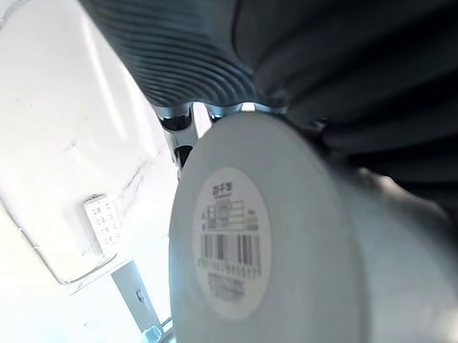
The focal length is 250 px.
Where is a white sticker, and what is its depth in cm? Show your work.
Location: (232, 232)
Opposite edges: (232, 168), (232, 318)
Span in the image = 318 − 168 = 150 px
Actual span ≈ 4.8 cm
Depth = focal length × actual span / span in the image = 250 × 4.8 / 150 = 8.0 cm
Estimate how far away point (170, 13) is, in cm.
6.2
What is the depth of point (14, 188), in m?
0.55
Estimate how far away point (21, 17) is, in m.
0.50
